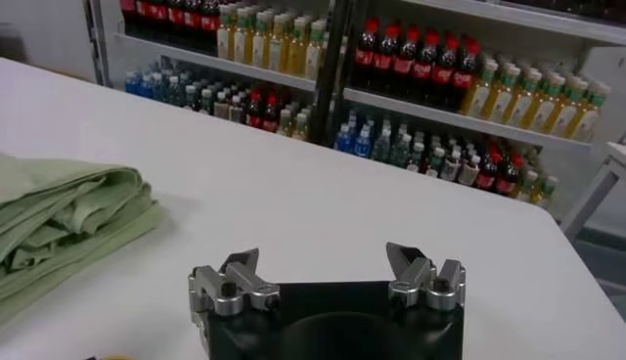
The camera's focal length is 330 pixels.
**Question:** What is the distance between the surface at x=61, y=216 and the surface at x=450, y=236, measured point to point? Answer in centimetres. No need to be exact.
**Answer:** About 43 cm.

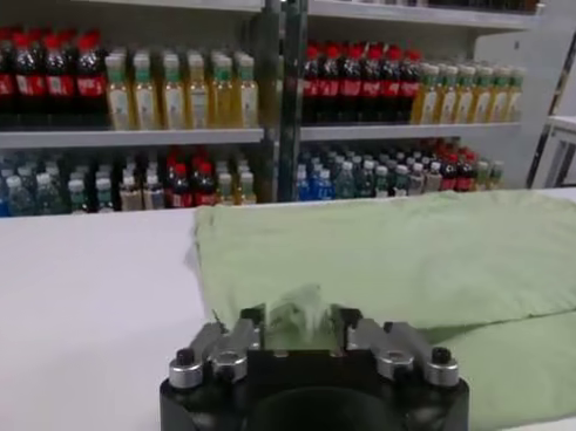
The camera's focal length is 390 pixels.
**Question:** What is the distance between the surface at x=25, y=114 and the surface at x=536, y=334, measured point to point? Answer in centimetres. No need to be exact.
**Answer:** About 118 cm.

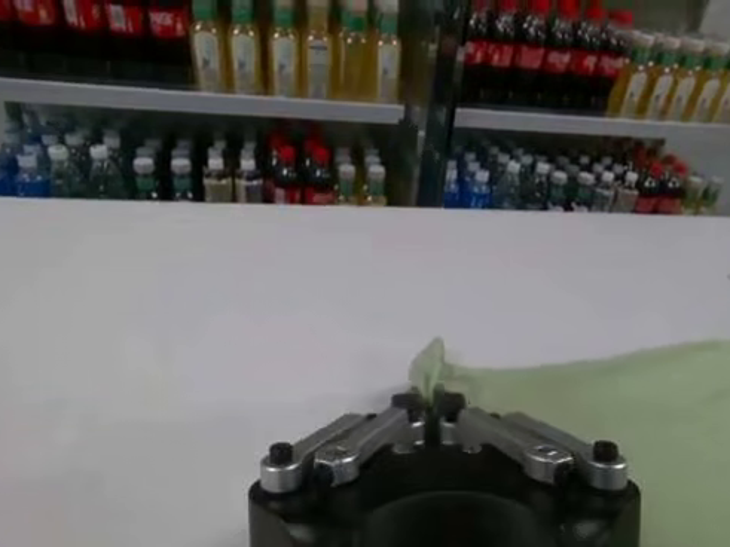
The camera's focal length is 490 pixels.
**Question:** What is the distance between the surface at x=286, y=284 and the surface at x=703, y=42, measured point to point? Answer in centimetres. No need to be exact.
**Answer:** About 134 cm.

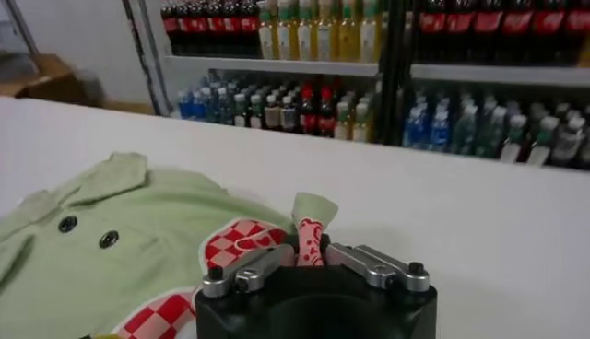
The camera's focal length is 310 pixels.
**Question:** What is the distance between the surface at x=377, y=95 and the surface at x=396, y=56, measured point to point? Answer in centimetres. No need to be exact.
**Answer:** About 13 cm.

